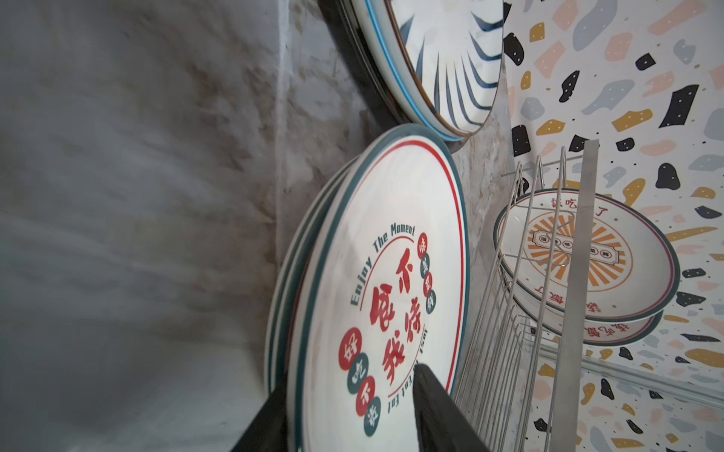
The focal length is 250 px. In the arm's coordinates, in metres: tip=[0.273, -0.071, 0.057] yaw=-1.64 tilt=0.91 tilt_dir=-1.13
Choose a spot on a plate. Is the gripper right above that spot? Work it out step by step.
Plate: pixel (383, 300)
Going straight down, the gripper lands at: (321, 364)
Gap right in the picture: about 0.054 m
Gap up in the picture: about 0.012 m
Picture right, in the arm's axes = (cos(yaw), sin(yaw)) = (cos(-1.64), sin(-1.64)) = (-0.069, -0.998)
Picture up, in the arm's axes = (-sin(yaw), cos(yaw)) = (0.998, -0.069)
Move = gap right * picture right + gap up * picture up = 0.054 * (-0.069, -0.998) + 0.012 * (0.998, -0.069) = (0.008, -0.055) m
Target = tip + move = (0.273, -0.071) + (0.008, -0.055) = (0.281, -0.126) m
Distance to move = sqrt(0.008^2 + (-0.055)^2) = 0.056 m
Lined up (within 0.02 m)? 0.056 >= 0.02, so no
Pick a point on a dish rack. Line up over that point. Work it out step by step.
Dish rack: pixel (481, 402)
Going straight down, the gripper lands at: (321, 364)
Gap right in the picture: about 0.344 m
Gap up in the picture: about -0.211 m
Picture right, in the arm's axes = (cos(yaw), sin(yaw)) = (cos(-1.64), sin(-1.64)) = (-0.069, -0.998)
Picture up, in the arm's axes = (-sin(yaw), cos(yaw)) = (0.998, -0.069)
Move = gap right * picture right + gap up * picture up = 0.344 * (-0.069, -0.998) + (-0.211) * (0.998, -0.069) = (-0.234, -0.329) m
Target = tip + move = (0.273, -0.071) + (-0.234, -0.329) = (0.039, -0.400) m
Distance to move = sqrt((-0.234)^2 + (-0.329)^2) = 0.404 m
Already lined up (within 0.02 m)? 0.404 >= 0.02, so no
